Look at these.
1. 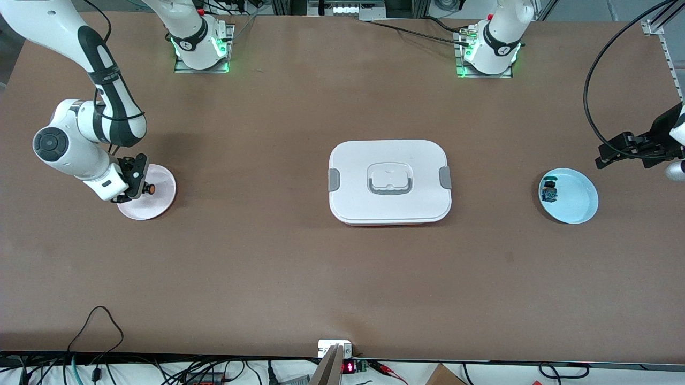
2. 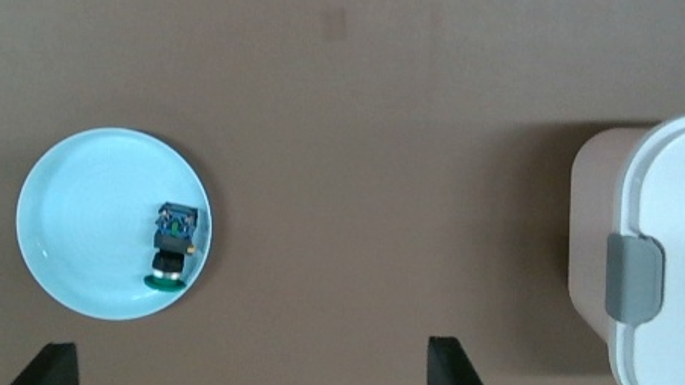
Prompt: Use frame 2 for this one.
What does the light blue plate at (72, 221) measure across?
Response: 18.5 centimetres.

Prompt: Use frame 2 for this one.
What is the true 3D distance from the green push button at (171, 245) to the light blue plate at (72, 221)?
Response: 10.8 centimetres.

